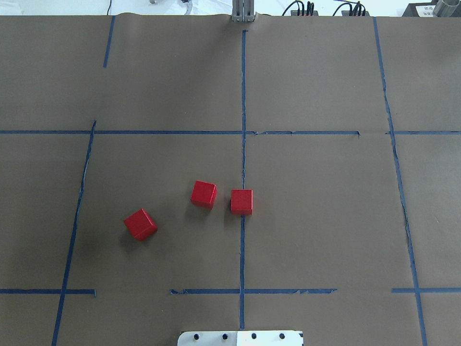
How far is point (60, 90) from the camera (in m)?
0.939
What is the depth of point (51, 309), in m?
0.738
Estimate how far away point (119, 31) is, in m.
1.002
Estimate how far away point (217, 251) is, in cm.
78.7
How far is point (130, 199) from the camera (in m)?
0.829
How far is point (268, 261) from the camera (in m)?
0.782
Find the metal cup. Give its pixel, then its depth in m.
(443, 8), 1.071 m
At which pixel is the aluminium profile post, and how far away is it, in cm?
(243, 11), 99.2 cm
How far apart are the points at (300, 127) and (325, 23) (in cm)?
37.1
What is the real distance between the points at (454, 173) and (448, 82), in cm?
28.5
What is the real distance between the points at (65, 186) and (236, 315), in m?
0.523
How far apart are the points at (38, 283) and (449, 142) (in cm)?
106.9
